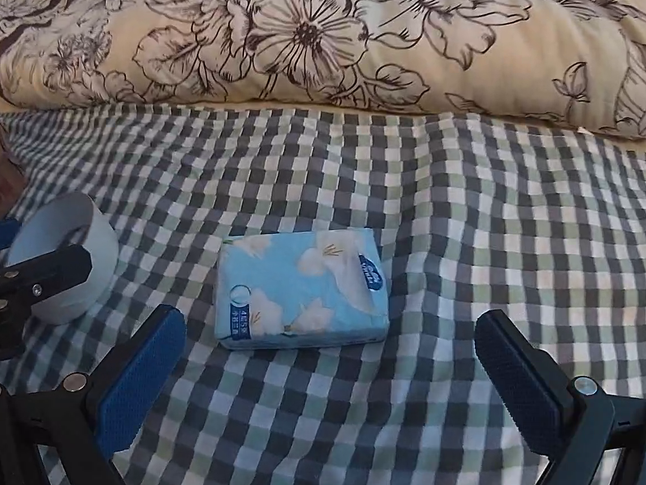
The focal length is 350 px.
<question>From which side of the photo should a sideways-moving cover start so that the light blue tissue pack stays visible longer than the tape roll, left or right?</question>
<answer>Left</answer>
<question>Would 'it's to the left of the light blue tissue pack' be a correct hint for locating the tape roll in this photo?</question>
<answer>Yes</answer>
